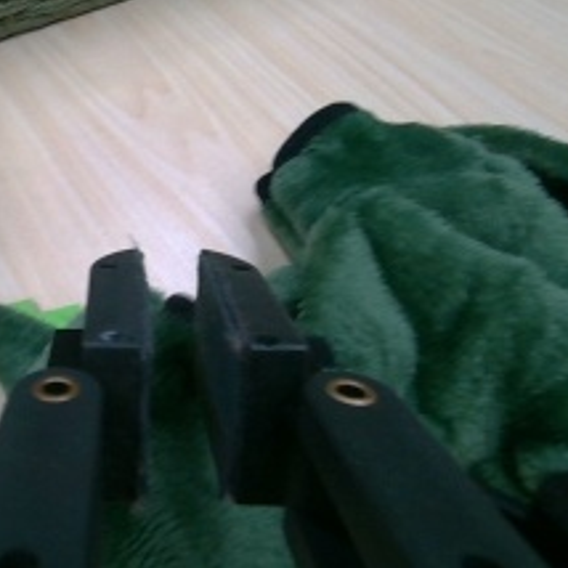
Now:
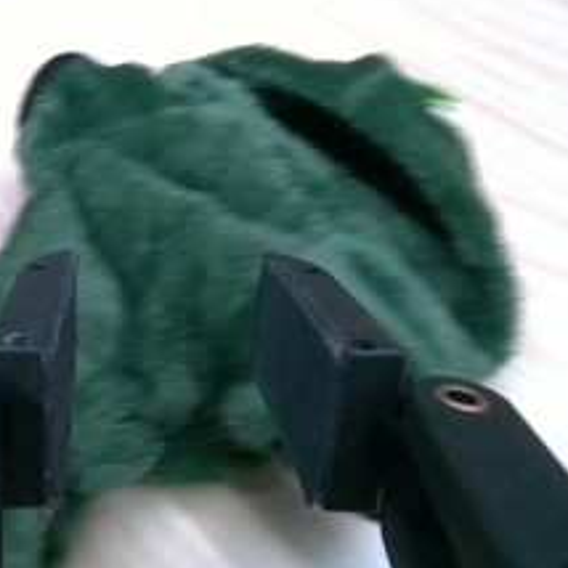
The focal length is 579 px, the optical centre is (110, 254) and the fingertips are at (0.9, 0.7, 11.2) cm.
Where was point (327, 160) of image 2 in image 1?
out of view
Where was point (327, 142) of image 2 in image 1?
out of view
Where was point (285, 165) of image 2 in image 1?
out of view
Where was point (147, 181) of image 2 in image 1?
[457, 236]
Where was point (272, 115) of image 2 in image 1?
[554, 197]
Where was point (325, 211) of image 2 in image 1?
out of view
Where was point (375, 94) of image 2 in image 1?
out of view
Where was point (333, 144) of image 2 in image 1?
out of view
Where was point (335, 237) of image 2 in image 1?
out of view
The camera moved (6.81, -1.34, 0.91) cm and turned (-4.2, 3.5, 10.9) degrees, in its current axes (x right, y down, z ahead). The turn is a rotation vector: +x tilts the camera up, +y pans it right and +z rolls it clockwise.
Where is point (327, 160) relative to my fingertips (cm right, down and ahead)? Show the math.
Match in image 1: out of view, so can't triangulate
Depth: about 16.9 cm
Right of the camera = (x - centre x) * depth / focal length = (327 - 110) * 16.9 / 579 = 6.3 cm
Down from the camera = (y - centre y) * depth / focal length = (160 - 254) * 16.9 / 579 = -2.7 cm
From the fingertips = (right, down, depth) - fingertips = (6.3, -2.7, 16.9) - (0.9, 0.7, 11.2) = (5.4, -3.4, 5.7) cm
Is that point where the fingertips would close? no
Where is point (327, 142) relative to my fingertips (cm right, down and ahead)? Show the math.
Match in image 1: out of view, so can't triangulate
Depth: about 17.2 cm
Right of the camera = (x - centre x) * depth / focal length = (327 - 110) * 17.2 / 579 = 6.4 cm
Down from the camera = (y - centre y) * depth / focal length = (142 - 254) * 17.2 / 579 = -3.3 cm
From the fingertips = (right, down, depth) - fingertips = (6.4, -3.3, 17.2) - (0.9, 0.7, 11.2) = (5.5, -4.0, 6.0) cm
Is that point where the fingertips would close? no
